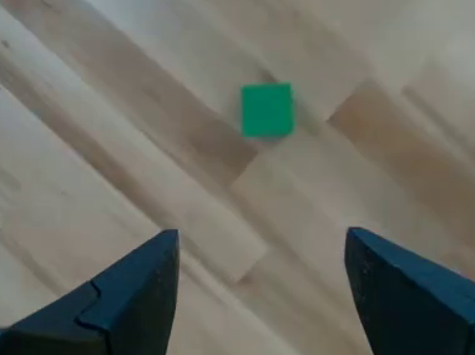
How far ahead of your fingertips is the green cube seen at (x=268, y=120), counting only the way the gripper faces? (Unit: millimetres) 140
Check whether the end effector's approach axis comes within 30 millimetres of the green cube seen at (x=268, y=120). Yep.
